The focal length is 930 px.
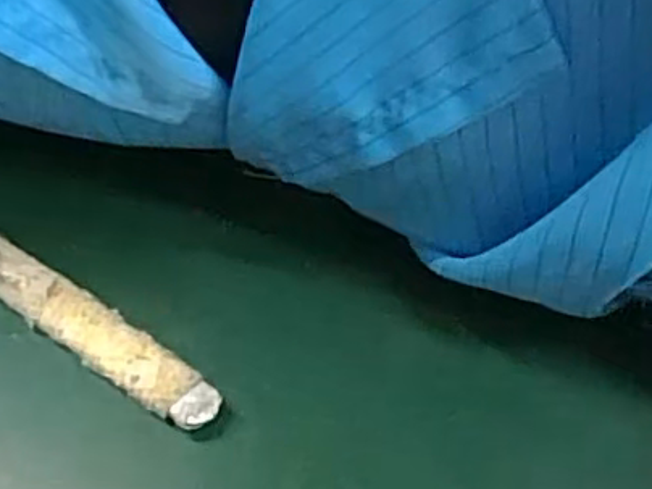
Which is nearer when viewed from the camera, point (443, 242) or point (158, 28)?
point (158, 28)

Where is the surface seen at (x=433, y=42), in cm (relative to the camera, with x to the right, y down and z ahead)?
(2.0, -3.7, 17.1)

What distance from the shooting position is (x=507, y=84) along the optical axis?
16.9 cm

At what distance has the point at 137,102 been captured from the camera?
20.2 centimetres

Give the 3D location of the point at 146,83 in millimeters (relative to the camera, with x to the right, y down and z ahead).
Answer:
(-37, -34, 197)

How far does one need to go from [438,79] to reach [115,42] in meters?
0.07

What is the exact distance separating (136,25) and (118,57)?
0.01 metres

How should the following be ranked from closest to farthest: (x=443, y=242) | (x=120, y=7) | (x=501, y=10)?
(x=501, y=10) < (x=120, y=7) < (x=443, y=242)

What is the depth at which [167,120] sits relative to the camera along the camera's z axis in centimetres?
20.8

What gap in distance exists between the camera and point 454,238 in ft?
0.68

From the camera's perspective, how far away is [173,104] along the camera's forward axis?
20.2 centimetres

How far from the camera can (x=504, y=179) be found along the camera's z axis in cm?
18.7

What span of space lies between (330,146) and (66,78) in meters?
0.06

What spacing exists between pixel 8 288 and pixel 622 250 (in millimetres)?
141

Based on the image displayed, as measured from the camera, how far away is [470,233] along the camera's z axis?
20.1 cm

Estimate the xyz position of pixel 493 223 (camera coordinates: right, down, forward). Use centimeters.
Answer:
(3.5, -0.4, 19.6)

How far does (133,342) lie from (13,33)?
73 millimetres

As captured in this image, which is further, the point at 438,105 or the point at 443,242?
the point at 443,242

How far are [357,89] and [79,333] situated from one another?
0.293ft

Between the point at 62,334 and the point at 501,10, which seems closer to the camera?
the point at 501,10

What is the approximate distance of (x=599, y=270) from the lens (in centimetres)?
19.4

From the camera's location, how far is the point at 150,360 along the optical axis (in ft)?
0.70

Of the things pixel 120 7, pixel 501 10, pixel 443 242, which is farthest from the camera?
pixel 443 242
